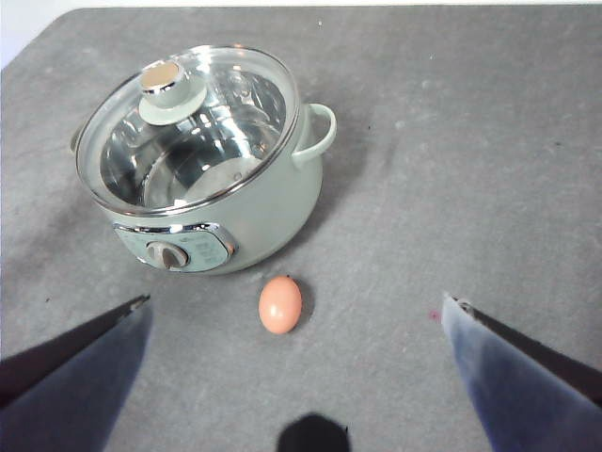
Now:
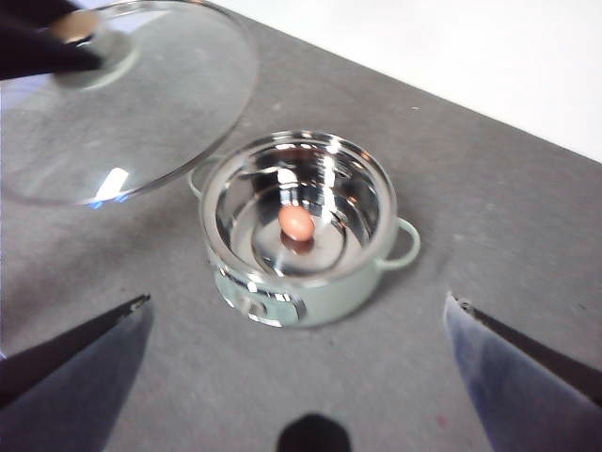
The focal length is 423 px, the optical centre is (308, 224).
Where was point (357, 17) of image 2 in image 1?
out of view
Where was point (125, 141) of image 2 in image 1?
[26, 157]
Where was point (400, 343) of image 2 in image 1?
[364, 249]
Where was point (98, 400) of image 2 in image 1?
on the gripper
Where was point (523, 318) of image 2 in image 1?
[494, 177]
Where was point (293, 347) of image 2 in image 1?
[245, 294]
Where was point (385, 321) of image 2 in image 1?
[341, 233]
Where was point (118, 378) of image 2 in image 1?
on the gripper
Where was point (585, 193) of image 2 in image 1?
[523, 36]
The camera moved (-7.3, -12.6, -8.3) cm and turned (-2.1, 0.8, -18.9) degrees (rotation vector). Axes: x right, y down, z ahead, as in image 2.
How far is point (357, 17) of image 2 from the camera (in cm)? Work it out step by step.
Same point in image 1: out of view, so can't triangulate
Depth by eye ≈ 80.4 cm
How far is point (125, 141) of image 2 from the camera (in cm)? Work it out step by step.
Same point in image 1: (26, 157)
Lens distortion: small
Without the rotation = (26, 157) rotated by (2.1, -0.8, 18.9) degrees = (55, 50)
Disparity in y = 50 - 141 = -91 px
Pixels from centre = 50 - 224 = -174 px
Depth = (focal length × move down - pixels from centre × move ahead) / disparity = (423 × (-12.6) - (-174) × (-8.3)) / (-91) = (-5329.8 - 1444.2) / (-91) = -6774 / (-91) = 74.4 cm
